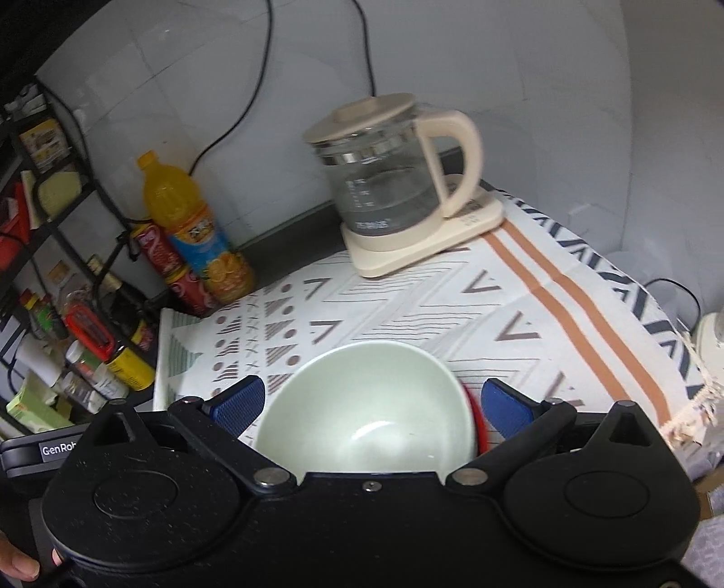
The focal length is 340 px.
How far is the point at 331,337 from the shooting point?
15.59 inches

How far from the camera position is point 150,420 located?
3.00 inches

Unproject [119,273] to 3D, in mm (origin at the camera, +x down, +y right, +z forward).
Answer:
(-43, -438, 464)

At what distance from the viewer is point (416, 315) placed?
0.375 metres

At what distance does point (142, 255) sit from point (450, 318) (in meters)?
0.499

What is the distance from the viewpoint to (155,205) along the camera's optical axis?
0.389 m

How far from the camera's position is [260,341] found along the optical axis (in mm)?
435

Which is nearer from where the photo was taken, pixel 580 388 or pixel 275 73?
pixel 580 388

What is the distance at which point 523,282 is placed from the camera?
1.158 ft

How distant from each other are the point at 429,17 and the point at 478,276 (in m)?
0.416

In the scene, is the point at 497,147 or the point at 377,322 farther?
the point at 497,147

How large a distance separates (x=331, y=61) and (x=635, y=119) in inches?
30.24

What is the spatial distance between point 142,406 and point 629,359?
652mm

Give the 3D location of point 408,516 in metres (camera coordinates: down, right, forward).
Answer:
(0.036, 0.006, 0.047)

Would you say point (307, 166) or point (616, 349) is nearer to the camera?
point (616, 349)

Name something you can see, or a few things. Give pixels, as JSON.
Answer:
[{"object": "glass kettle", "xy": [389, 181]}]

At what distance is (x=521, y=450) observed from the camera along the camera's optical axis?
0.213ft

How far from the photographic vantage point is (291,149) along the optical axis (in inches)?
18.98
